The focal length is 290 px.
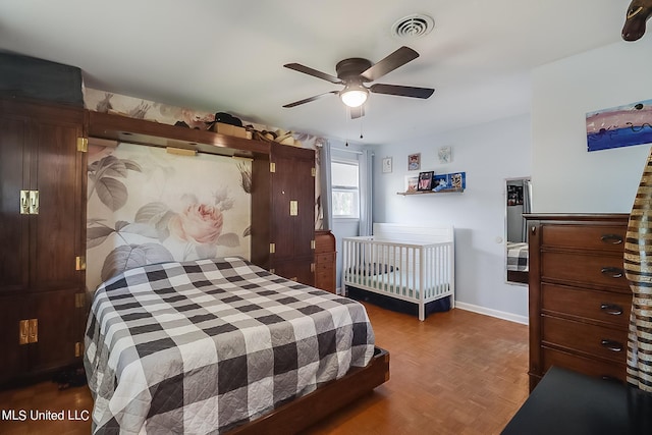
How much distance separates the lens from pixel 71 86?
2293 mm

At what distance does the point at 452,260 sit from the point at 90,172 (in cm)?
414

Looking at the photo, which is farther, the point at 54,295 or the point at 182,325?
the point at 54,295

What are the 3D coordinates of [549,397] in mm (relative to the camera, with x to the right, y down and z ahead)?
(622, 502, 814)

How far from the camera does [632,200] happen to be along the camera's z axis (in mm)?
1903

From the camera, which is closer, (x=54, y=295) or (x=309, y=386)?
(x=309, y=386)

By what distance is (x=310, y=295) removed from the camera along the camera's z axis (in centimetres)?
218

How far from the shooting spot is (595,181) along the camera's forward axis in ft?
6.75

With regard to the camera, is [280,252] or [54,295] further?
[280,252]

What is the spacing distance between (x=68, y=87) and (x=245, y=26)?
159cm

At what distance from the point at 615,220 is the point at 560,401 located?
54.3 inches

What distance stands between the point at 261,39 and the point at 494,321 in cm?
377

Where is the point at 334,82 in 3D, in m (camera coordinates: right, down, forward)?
(0.06, -0.93, 2.01)

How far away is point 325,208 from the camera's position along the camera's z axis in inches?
170

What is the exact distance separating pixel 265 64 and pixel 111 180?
69.2 inches

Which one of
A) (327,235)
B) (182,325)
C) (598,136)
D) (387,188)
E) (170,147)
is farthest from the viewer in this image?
(387,188)

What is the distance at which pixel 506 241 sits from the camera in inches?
139

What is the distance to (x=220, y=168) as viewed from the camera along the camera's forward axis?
327cm

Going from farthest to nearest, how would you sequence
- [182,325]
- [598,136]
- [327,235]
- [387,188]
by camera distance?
[387,188] → [327,235] → [598,136] → [182,325]

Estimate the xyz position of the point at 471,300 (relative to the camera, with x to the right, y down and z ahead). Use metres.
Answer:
(1.93, 1.09, 3.88)

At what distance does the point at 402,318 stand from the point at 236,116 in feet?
10.4

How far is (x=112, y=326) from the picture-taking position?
165 centimetres

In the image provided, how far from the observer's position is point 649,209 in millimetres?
830
